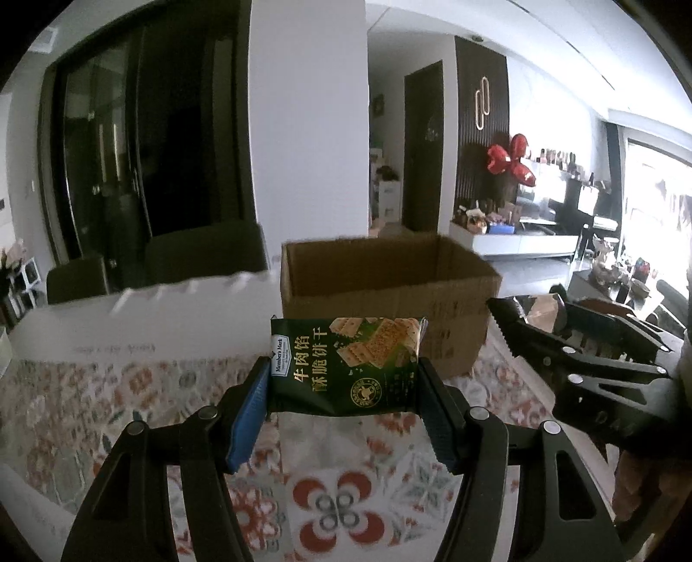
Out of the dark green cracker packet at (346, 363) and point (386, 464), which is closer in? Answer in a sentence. Between the dark green cracker packet at (346, 363) and point (386, 464), the one that comes first in depth is the dark green cracker packet at (346, 363).
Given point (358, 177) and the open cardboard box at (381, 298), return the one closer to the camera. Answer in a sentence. Between the open cardboard box at (381, 298) and point (358, 177), the nearer to the camera turns out to be the open cardboard box at (381, 298).
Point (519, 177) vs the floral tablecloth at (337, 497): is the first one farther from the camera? Yep
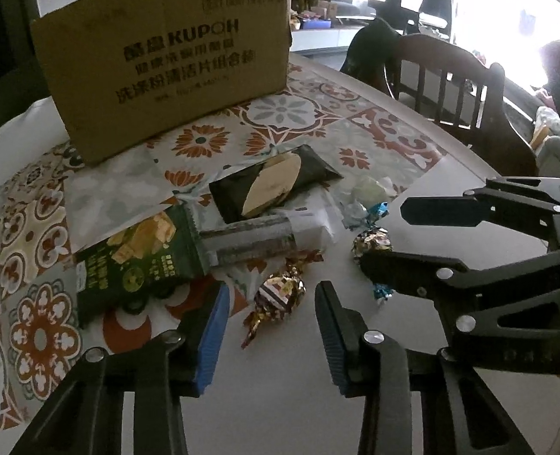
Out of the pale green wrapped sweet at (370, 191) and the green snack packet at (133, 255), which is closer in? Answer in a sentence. Between the pale green wrapped sweet at (370, 191) and the green snack packet at (133, 255), the one that comes first in depth is the green snack packet.
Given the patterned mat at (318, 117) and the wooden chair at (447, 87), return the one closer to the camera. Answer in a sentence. Between the wooden chair at (447, 87) and the patterned mat at (318, 117), the nearer to the camera turns out to be the patterned mat.
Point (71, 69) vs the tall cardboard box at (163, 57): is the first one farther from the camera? Nope
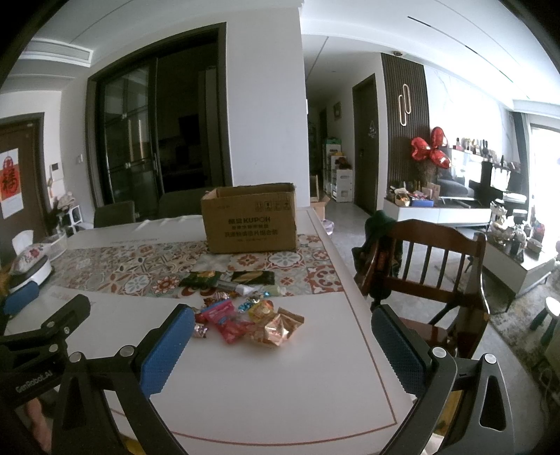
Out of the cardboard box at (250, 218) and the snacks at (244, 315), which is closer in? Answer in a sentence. Between the cardboard box at (250, 218) and the snacks at (244, 315), the one that comes first in depth is the snacks.
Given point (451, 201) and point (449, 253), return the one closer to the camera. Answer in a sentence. Between point (449, 253) and point (451, 201), the nearer to the camera turns out to be point (449, 253).
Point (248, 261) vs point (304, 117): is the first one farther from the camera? Nope
